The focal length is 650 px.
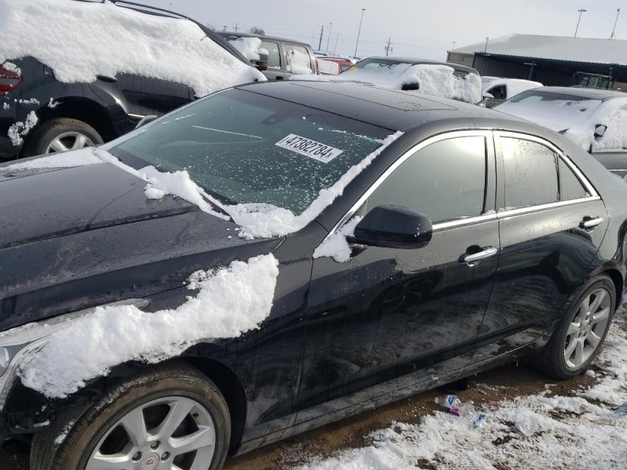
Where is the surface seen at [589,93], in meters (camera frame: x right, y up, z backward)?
(4.04, 2.07, -9.96)

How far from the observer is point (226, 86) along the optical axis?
7.10 meters

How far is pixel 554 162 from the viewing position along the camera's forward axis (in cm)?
396

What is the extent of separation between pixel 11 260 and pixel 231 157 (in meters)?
1.30

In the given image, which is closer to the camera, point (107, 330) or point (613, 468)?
point (107, 330)

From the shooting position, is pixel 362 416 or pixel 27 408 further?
pixel 362 416

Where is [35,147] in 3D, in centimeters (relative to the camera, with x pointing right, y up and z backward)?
(-248, 79, -571)

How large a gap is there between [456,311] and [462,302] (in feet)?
0.18

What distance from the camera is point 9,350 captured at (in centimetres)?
199

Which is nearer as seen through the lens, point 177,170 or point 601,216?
point 177,170

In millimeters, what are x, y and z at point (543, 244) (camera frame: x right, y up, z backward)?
(1271, -57, -3713)

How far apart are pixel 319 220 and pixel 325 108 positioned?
938mm

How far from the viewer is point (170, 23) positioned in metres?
6.83

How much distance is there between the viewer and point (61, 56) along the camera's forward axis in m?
5.83

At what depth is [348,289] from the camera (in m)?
2.75

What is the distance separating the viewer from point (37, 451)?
213cm

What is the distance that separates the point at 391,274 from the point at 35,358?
5.04ft

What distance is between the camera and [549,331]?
405 cm

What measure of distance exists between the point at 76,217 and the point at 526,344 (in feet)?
8.87

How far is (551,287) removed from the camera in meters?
3.86

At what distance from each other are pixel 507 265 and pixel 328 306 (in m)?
1.26

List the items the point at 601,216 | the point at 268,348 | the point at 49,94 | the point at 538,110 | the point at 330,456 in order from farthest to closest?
the point at 538,110
the point at 49,94
the point at 601,216
the point at 330,456
the point at 268,348

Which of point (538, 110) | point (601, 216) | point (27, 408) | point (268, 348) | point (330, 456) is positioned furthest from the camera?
point (538, 110)
